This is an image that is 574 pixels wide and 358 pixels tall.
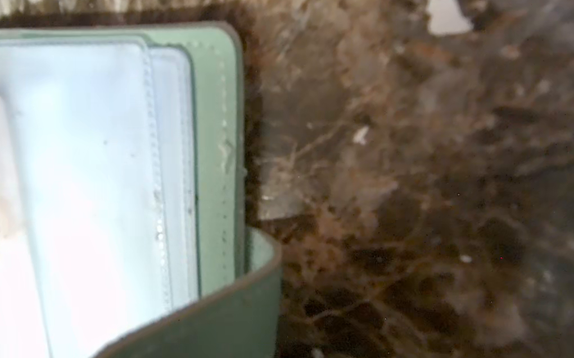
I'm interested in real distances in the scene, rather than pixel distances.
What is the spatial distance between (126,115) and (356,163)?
51mm

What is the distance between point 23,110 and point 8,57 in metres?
0.013

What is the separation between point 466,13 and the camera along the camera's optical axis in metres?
0.069

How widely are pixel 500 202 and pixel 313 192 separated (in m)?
0.034

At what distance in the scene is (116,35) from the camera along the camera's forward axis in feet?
0.251

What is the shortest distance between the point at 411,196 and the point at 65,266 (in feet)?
0.284

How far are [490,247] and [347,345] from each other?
1.42 inches

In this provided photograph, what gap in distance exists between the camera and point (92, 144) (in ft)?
0.276

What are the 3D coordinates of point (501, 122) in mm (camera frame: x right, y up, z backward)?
(37, 10, -72)

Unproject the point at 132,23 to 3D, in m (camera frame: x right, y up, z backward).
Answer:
(-0.037, 0.034, -0.083)

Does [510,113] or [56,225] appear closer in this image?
[510,113]

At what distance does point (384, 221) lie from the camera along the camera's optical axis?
8.2 cm

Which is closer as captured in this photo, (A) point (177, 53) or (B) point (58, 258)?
(A) point (177, 53)

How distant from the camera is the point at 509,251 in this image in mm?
78

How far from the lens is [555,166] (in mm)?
72

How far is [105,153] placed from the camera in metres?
0.084

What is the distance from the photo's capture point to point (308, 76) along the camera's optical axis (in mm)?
77

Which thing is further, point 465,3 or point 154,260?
point 154,260

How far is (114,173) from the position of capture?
8.5 centimetres

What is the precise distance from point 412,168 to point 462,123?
11 millimetres

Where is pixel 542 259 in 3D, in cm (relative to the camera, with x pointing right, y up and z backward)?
(4.5, -1.3, -7.7)
